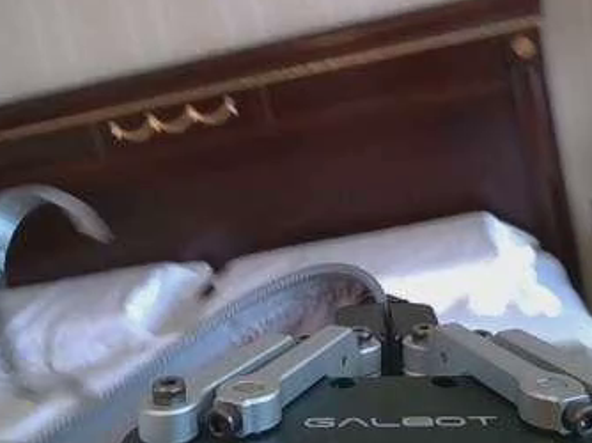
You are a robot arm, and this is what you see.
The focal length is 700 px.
Measured from the camera, pixel (474, 302) is 1.33 m away.
Measured from the camera, pixel (117, 15) is 1.87 m away.
Measured from the camera, pixel (475, 82) is 1.66 m away.
Measured from the camera, pixel (85, 268) is 2.03 m away.
Measured from the camera, pixel (486, 215) is 1.64 m away.
Measured from the camera, pixel (493, 179) is 1.72 m away.
